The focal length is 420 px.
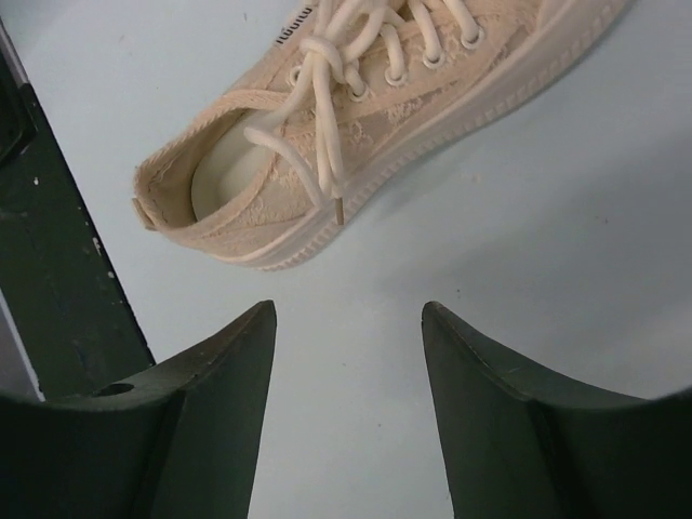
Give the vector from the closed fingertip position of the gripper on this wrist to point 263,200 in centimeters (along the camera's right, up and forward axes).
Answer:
(-3.6, 4.3, 3.0)

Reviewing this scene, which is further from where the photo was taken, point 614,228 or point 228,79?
point 228,79

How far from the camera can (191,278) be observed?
0.29m

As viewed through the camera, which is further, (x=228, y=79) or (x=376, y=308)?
(x=228, y=79)

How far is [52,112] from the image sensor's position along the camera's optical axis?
0.33 m

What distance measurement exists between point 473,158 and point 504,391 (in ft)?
0.53

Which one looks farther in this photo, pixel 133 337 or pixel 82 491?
pixel 133 337

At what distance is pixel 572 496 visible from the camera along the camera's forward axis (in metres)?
0.06

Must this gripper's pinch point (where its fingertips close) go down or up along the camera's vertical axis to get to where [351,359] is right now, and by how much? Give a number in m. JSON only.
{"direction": "down", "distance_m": 0.040}

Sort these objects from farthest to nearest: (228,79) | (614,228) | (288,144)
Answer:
(228,79)
(614,228)
(288,144)

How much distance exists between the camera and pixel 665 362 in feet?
0.61

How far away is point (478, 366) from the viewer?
89mm

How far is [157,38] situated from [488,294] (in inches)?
10.65

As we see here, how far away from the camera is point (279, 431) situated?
10.54 inches

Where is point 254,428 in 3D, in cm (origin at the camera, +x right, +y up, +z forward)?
(-2.7, -4.7, 11.8)

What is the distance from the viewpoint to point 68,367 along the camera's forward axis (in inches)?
13.16

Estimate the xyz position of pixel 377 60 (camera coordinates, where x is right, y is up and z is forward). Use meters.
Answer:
(0.011, 0.080, 0.167)

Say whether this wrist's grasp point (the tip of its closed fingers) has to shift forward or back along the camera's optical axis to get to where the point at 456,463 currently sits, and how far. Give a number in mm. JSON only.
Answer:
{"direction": "back", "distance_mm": 45}

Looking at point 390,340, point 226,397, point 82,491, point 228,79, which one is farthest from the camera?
point 228,79

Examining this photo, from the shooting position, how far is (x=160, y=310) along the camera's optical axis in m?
0.30

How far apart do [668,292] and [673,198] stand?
0.04 meters

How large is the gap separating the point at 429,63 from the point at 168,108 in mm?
196

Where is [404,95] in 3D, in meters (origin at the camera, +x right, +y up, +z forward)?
(0.021, 0.065, 0.167)

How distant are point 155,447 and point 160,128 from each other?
27.5cm

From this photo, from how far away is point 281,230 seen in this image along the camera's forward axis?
0.20 m

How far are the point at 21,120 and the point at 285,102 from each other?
29.2cm

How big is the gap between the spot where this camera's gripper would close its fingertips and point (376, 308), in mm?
90
